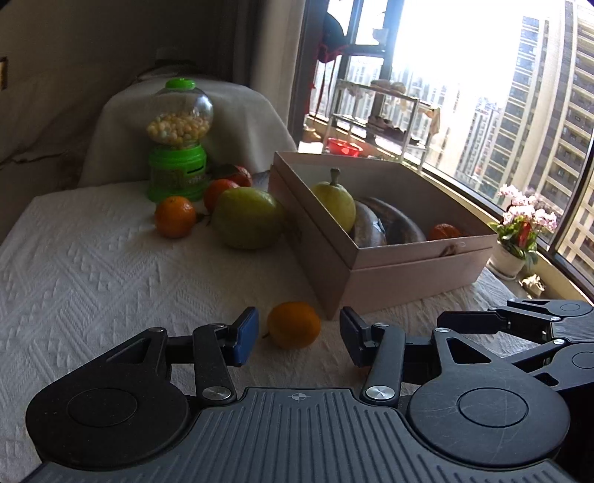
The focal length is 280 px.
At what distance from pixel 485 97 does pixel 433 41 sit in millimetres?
715

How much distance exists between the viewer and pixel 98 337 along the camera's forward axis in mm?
150

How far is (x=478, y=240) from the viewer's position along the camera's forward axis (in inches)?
9.10

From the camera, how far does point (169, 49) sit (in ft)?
2.755

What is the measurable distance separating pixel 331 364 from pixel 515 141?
2.226m

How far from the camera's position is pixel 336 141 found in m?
2.521

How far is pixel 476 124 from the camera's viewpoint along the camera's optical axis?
1.705 metres

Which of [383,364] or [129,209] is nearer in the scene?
[383,364]

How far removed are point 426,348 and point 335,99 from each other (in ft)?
8.935

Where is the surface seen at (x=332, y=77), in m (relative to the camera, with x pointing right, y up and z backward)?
(0.404, 1.966, -2.819)

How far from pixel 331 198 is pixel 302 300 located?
98 millimetres

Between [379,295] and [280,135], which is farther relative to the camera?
[280,135]

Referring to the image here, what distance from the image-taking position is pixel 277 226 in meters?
0.246

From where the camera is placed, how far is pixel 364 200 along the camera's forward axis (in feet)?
1.113

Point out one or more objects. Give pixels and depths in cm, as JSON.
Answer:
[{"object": "orange", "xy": [293, 324], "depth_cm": 16.7}, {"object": "green fruit", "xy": [248, 219], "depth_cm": 23.5}, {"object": "desk", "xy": [92, 259], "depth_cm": 20.6}, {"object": "candy dispenser", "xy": [177, 146], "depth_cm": 28.8}]

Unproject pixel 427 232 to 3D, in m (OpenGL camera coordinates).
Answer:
(0.174, 0.018, -0.344)

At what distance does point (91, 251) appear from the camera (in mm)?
215

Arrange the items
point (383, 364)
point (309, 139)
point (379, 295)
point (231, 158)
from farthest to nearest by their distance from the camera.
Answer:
point (309, 139)
point (231, 158)
point (379, 295)
point (383, 364)
